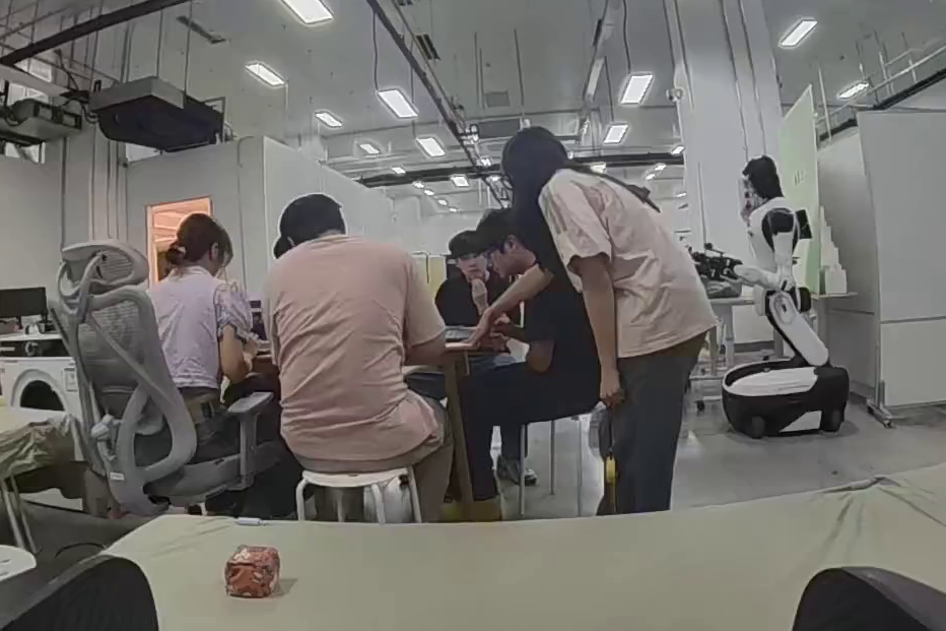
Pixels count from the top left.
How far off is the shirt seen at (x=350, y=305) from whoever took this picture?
It's 151.0 centimeters away.

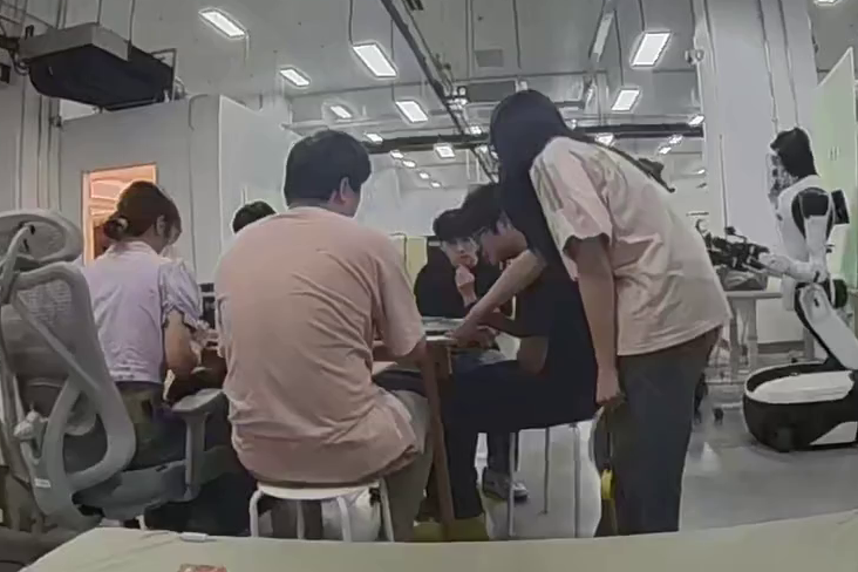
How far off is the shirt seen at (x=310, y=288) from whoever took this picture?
It's 145.1 centimeters away.

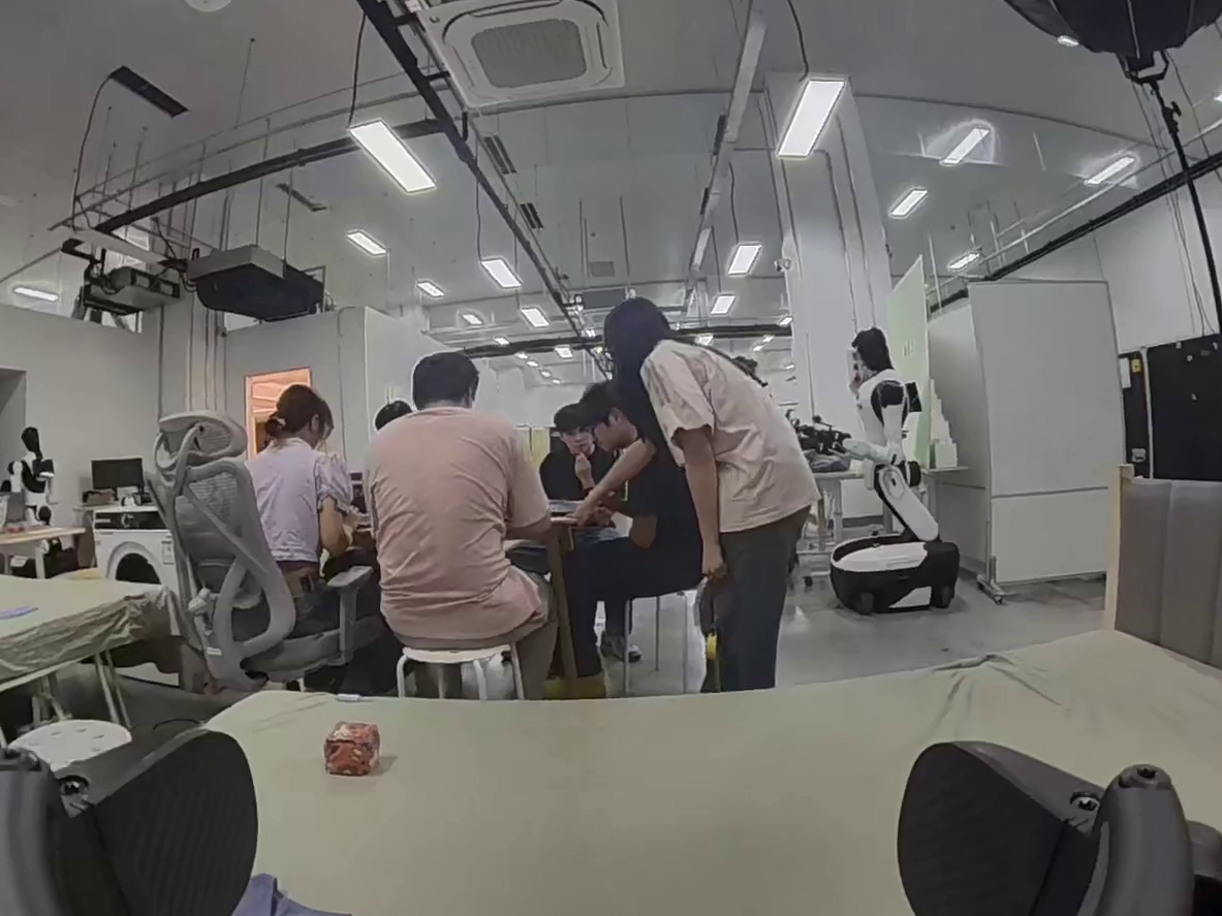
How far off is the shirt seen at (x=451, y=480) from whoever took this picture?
It's 149.2 centimeters away.

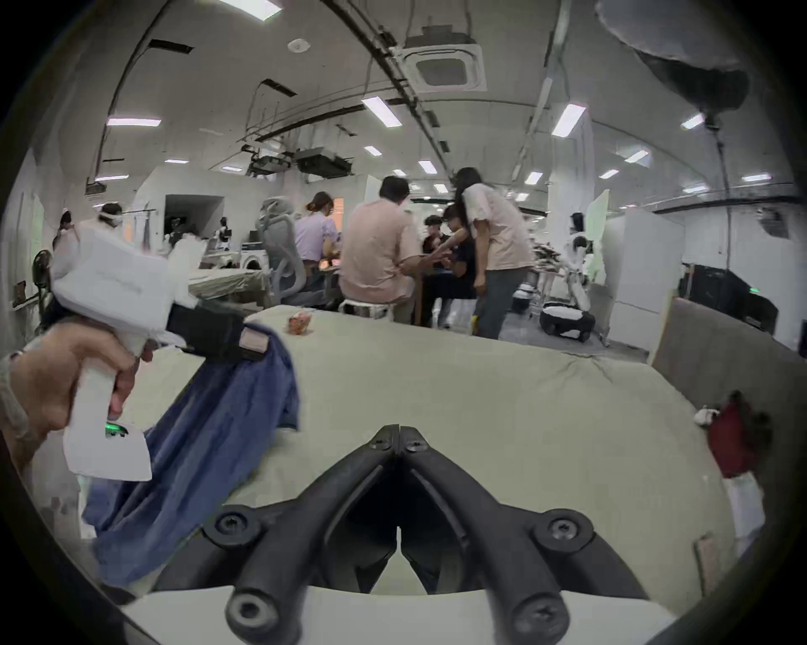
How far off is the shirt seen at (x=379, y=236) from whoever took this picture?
It's 136.3 centimeters away.

